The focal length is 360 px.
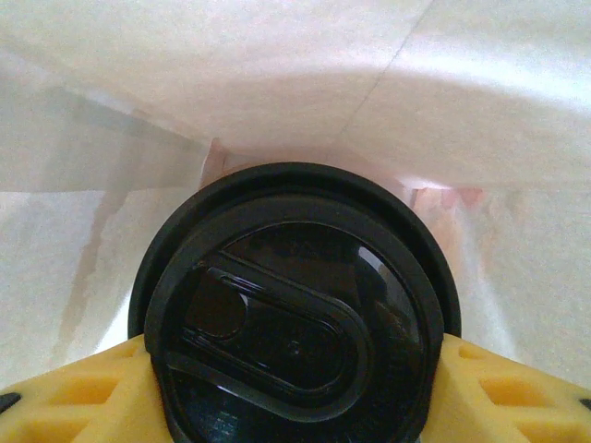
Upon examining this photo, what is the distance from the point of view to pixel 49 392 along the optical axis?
67mm

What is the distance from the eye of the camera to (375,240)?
0.258ft

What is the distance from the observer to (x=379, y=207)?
8.8cm

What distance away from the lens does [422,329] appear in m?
0.080

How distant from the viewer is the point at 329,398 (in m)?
0.080

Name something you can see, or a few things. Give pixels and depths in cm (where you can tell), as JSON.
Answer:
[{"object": "coffee", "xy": [295, 314], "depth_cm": 8.0}, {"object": "bag", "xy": [277, 83]}]

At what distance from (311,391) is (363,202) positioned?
0.045m

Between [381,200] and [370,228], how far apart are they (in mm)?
11

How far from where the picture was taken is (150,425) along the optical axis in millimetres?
78

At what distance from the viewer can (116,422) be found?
63 millimetres

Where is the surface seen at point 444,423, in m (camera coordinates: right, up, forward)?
(0.034, -0.044, 0.079)

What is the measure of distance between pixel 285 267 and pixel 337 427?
0.038 m

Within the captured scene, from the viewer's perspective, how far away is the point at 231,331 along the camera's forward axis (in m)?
0.080

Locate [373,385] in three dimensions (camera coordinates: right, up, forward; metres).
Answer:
(0.018, -0.036, 0.080)

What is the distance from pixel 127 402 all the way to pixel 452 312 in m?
0.075
